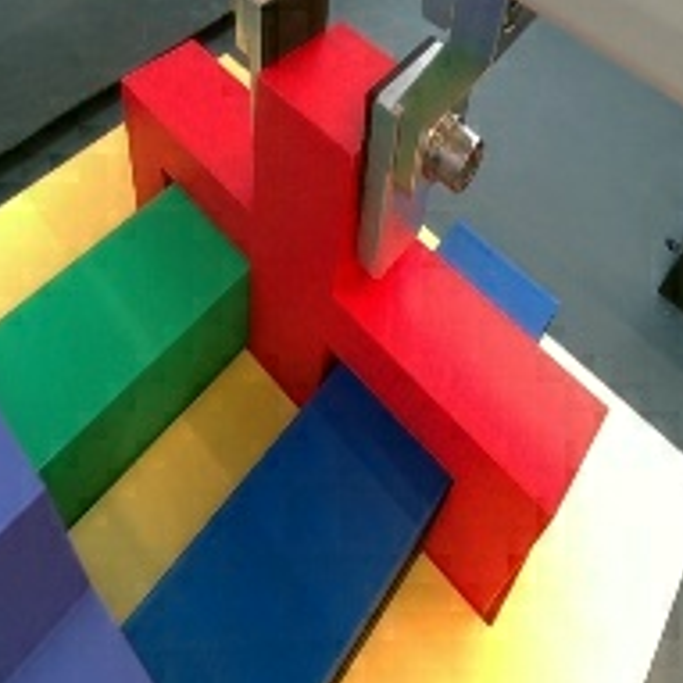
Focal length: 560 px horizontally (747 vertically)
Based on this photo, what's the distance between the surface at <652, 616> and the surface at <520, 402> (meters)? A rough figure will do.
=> It comes to 0.07m.
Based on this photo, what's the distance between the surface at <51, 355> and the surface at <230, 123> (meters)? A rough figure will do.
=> It comes to 0.07m.
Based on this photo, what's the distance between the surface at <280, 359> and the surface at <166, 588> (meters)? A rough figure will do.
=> It comes to 0.07m.
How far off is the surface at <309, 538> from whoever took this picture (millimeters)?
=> Somewhere near 131mm.
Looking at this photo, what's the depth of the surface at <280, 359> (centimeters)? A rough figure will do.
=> 17cm, roughly.
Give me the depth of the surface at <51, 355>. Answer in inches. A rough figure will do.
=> 6in or so.
